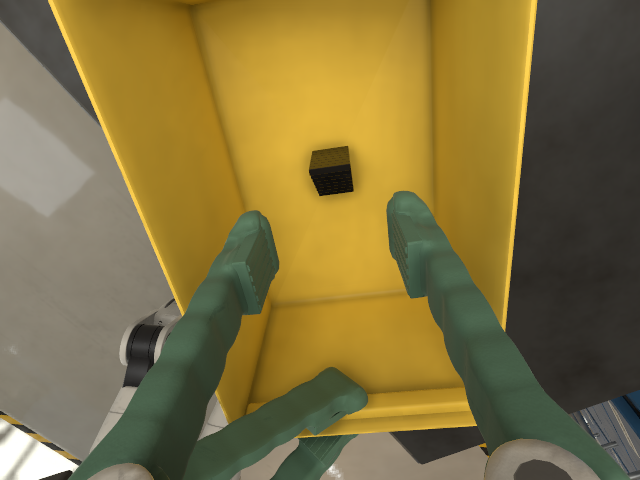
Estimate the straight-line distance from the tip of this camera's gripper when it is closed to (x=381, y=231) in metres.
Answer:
0.12

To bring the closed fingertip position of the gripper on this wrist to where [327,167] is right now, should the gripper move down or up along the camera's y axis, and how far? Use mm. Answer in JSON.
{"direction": "up", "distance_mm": 41}

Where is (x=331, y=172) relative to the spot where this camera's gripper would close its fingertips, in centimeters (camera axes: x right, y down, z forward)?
(0.2, -3.8, 5.1)

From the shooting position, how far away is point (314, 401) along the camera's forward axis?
211 millimetres

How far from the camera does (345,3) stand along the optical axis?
220 millimetres

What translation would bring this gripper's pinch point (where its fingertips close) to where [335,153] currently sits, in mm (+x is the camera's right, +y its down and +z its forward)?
(5, -54, 71)

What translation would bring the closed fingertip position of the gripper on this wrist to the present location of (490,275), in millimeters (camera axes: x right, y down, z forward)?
(76, 19, 3)

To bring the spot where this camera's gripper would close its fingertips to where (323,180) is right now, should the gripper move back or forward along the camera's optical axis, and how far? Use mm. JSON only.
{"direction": "forward", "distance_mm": 64}

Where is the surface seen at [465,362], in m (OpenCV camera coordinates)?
(0.038, 0.032, 0.099)

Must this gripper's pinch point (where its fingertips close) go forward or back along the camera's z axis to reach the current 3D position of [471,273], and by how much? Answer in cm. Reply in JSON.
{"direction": "forward", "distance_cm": 3.3}

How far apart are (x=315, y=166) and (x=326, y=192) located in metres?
0.04

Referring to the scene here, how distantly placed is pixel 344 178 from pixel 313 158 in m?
0.02

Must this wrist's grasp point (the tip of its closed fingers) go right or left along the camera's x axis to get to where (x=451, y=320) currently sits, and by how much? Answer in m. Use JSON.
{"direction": "right", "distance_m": 0.031}

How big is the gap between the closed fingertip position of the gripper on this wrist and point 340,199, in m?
0.11

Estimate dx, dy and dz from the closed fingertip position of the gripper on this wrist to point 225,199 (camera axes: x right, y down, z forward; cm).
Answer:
(-6.6, -2.4, 6.9)

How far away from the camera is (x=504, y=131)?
0.472ft

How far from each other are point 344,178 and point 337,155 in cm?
1.5

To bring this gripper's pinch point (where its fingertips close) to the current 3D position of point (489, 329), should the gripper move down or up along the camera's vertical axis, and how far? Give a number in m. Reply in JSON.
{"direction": "down", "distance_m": 0.025}

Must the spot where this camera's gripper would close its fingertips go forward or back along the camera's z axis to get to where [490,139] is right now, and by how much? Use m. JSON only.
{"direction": "back", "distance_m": 0.018}

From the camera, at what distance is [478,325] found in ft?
0.32
